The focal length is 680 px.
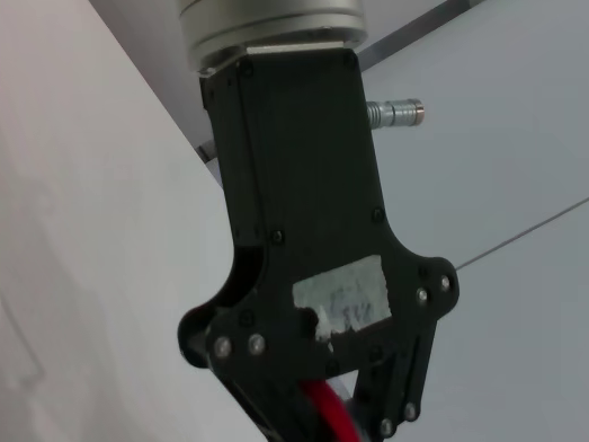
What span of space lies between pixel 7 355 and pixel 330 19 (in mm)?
169

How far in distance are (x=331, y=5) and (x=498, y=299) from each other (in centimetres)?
59.6

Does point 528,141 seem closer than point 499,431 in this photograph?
No

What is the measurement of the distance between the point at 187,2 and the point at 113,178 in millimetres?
305

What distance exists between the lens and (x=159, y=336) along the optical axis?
0.402m

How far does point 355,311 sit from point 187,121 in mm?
861

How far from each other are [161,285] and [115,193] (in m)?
0.071

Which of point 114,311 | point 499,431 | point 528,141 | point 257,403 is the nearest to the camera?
point 257,403

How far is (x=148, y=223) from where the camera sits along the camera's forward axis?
0.499m

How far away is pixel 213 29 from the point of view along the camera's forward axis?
7.18 inches

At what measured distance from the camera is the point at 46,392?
0.264m

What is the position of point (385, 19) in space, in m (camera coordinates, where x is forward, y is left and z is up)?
(1.014, -0.136, 0.299)

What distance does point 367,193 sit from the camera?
19.1cm

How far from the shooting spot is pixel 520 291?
2.360 feet

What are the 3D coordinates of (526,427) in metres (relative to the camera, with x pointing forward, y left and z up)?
(0.631, -0.212, -0.189)

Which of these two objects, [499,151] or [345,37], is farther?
[499,151]

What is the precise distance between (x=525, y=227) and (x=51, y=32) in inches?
21.28

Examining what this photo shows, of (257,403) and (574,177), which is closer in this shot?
(257,403)

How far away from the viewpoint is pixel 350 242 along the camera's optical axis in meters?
0.187

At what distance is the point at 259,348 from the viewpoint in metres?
0.173

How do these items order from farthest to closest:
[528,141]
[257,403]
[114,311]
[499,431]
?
[528,141] > [499,431] > [114,311] > [257,403]

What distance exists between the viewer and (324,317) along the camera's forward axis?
182 millimetres

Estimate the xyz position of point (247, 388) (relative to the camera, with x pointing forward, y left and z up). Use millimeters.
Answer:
(174, 12, -42)
